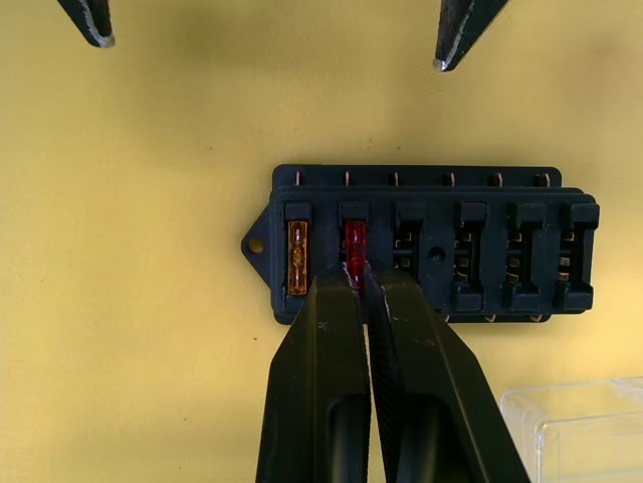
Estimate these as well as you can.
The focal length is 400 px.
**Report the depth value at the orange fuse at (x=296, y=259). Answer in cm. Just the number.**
10.5

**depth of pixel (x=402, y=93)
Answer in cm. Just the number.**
12.9

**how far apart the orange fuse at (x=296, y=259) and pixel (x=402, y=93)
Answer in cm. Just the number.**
6.7

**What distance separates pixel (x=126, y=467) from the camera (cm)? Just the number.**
13.0

